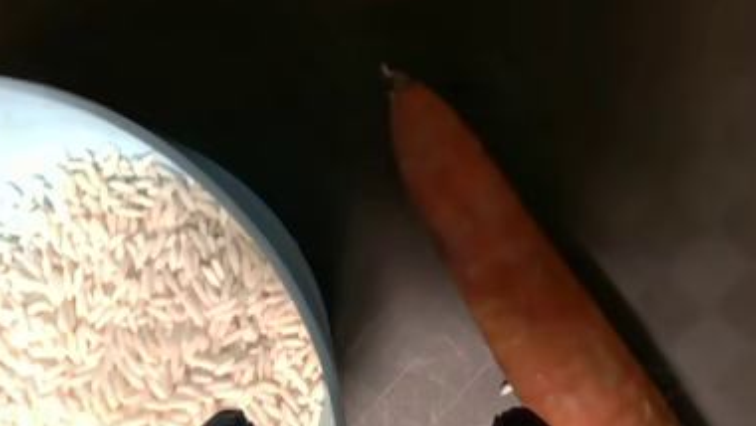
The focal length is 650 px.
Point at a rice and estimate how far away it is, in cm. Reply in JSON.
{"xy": [120, 323], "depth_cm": 13.3}
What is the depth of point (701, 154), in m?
0.129
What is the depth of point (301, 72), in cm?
13.7
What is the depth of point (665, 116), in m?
0.129
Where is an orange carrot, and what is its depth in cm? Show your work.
Pixel: (571, 369)
Edges: (508, 375), (598, 310)
Size in pixels = √((598 - 508)² + (375 - 310)²) = 111 px
True size ≈ 2.1 cm
Depth = focal length × true size / size in pixels = 650 × 2.1 / 111 = 12.3 cm
